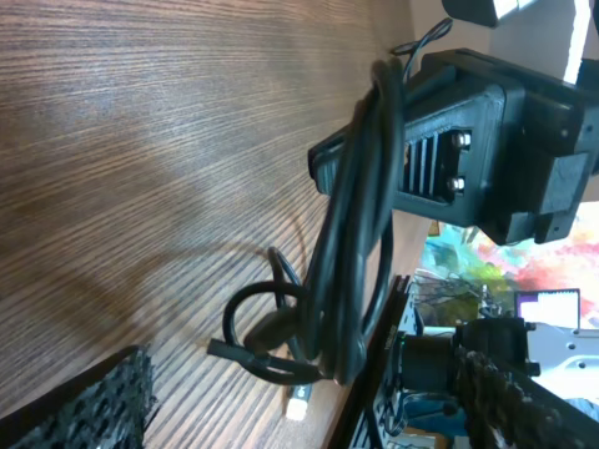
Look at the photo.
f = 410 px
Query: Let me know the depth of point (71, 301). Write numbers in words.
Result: One hundred fifty-eight millimetres
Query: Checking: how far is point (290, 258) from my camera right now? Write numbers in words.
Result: Three hundred ten millimetres
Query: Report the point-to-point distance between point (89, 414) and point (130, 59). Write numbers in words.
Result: One hundred sixty-five millimetres
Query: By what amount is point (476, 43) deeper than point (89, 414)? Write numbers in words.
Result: Six hundred seventy millimetres
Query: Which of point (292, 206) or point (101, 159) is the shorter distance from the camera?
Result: Point (101, 159)
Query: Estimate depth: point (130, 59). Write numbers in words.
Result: One hundred eighty-eight millimetres
